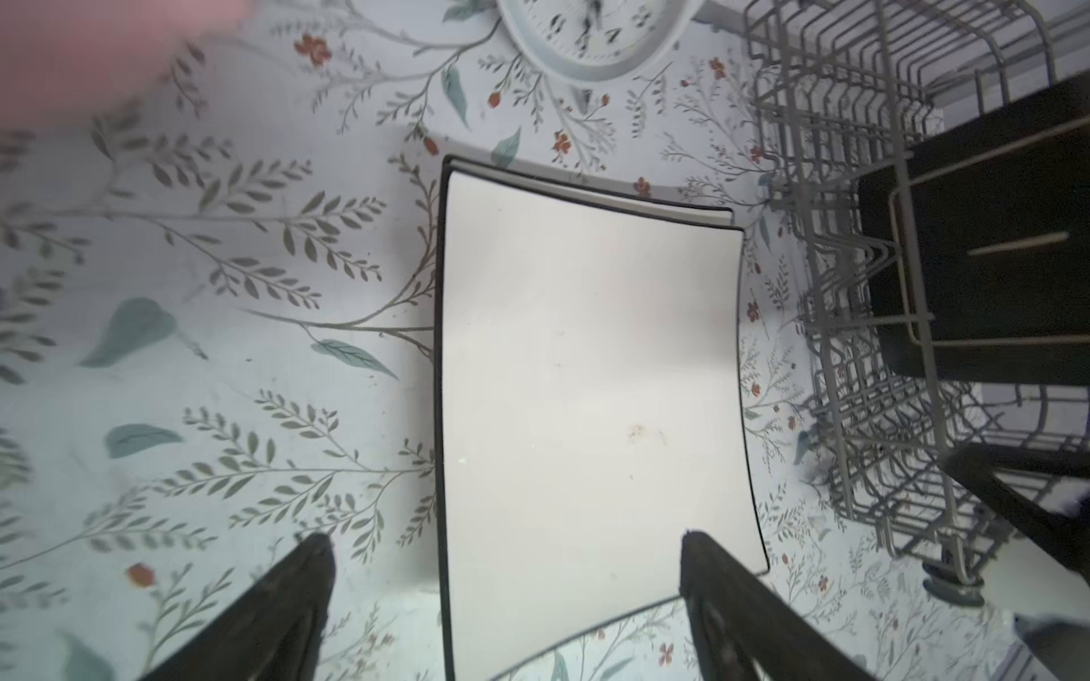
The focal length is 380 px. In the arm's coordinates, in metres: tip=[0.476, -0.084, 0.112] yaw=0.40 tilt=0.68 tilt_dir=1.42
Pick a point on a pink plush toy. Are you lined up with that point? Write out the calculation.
Pink plush toy: at (85, 53)
Where the gripper would land if lowered straight down: (434, 478)
Gap right in the picture ≈ -0.125 m
Gap up in the picture ≈ 0.146 m
Picture right, in the arm's axes = (cos(yaw), sin(yaw)) = (cos(0.40), sin(0.40)) = (0.921, 0.389)
Picture up, in the arm's axes = (-sin(yaw), cos(yaw)) = (-0.389, 0.921)
Move = gap right × picture right + gap up × picture up = -0.125 × (0.921, 0.389) + 0.146 × (-0.389, 0.921) = (-0.172, 0.086) m
Target = tip + move = (0.476, -0.084) + (-0.172, 0.086) = (0.304, 0.002) m
Length of the move = √((-0.172)² + 0.086²) = 0.192 m
Lined up (within 0.02 m)? 0.192 ≥ 0.02, so no
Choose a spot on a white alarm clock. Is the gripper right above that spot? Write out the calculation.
White alarm clock: at (588, 41)
Where the gripper would land if lowered straight down: (434, 478)
Gap right in the picture ≈ 0.079 m
Gap up in the picture ≈ 0.214 m
Picture right, in the arm's axes = (cos(yaw), sin(yaw)) = (cos(0.40), sin(0.40)) = (0.921, 0.389)
Picture up, in the arm's axes = (-sin(yaw), cos(yaw)) = (-0.389, 0.921)
Move = gap right × picture right + gap up × picture up = 0.079 × (0.921, 0.389) + 0.214 × (-0.389, 0.921) = (-0.010, 0.228) m
Target = tip + move = (0.476, -0.084) + (-0.010, 0.228) = (0.466, 0.144) m
Length of the move = √((-0.010)² + 0.228²) = 0.228 m
Lined up (within 0.02 m)? 0.228 ≥ 0.02, so no
